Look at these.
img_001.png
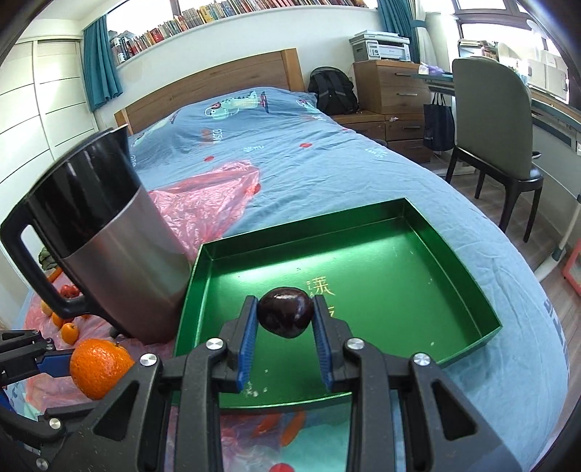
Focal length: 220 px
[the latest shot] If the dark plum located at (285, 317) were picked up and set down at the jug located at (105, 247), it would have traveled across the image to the left.
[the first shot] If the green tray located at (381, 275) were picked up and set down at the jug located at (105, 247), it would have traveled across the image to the left.
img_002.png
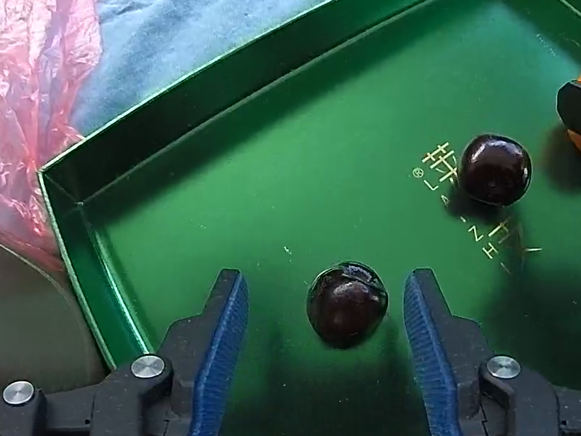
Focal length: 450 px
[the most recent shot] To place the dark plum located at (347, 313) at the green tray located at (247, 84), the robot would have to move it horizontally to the left in the image.
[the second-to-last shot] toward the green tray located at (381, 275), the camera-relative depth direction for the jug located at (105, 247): farther
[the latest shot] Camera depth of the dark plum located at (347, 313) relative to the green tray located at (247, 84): closer.
